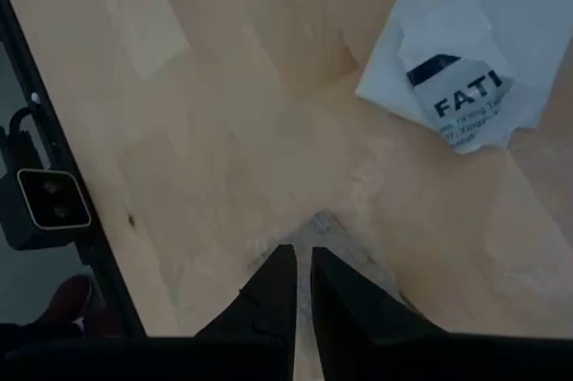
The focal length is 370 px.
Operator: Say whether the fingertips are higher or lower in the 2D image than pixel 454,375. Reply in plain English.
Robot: The fingertips are higher in the 2D image.
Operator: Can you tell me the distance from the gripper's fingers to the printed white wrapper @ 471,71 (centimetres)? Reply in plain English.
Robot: Straight-line range from the fingertips to the printed white wrapper @ 471,71: 15.1 cm.
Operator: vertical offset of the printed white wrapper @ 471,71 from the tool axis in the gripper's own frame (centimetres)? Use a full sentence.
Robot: The gripper's vertical error to the printed white wrapper @ 471,71, expressed in its own frame, is 5.1 cm up.
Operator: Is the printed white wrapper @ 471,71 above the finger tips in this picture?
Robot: Yes.
